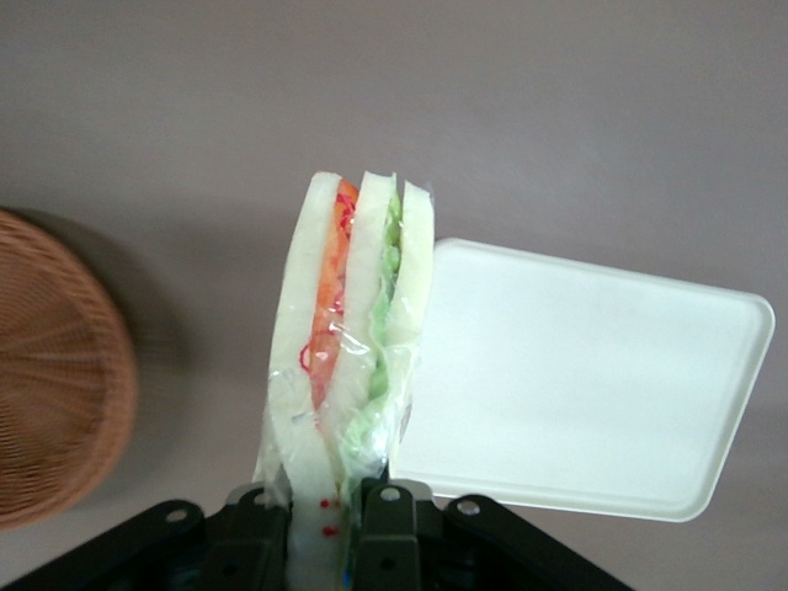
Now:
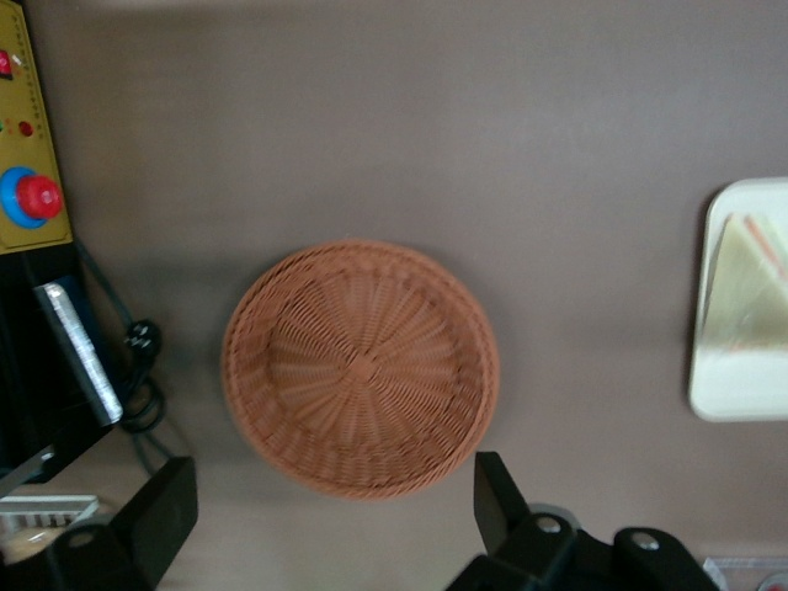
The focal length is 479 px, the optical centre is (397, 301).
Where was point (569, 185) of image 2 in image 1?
[275, 203]
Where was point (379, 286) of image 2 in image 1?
[17, 268]
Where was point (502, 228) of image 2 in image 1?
[191, 234]
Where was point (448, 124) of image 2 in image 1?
[139, 94]
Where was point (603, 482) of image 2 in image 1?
hidden
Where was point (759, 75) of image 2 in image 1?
[490, 138]
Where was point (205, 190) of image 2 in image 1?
out of view
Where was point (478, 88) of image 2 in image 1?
[180, 60]
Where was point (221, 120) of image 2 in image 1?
out of view
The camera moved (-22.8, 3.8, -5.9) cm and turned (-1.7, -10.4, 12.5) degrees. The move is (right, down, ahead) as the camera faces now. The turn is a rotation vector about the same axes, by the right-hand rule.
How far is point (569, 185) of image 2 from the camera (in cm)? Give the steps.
In image 1: (275, 203)
Lens distortion: small
With the camera's turn undone = (275, 203) rotated by (1.7, 10.4, -12.5) degrees = (344, 210)
Shift in x = 344 − 569 = -225 px
Pixels from centre = 344 − 397 = -53 px
Depth = (focal length × move right − pixels from centre × move ahead) / shift = (479 × (-22.8) − (-53) × (-5.9)) / (-225) = (-10921.2 − 312.7) / (-225) = -11233.9 / (-225) = 49.9 cm
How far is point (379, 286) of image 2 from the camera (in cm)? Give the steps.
In image 1: (17, 268)
Lens distortion: small
With the camera's turn undone = (17, 268) rotated by (1.7, 10.4, -12.5) degrees = (142, 323)
Shift in x = 142 − 379 = -237 px
Pixels from centre = 142 − 397 = -255 px
Depth = (focal length × move right − pixels from centre × move ahead) / shift = (479 × (-22.8) − (-255) × (-5.9)) / (-237) = (-10921.2 − 1504.5) / (-237) = -12425.7 / (-237) = 52.4 cm
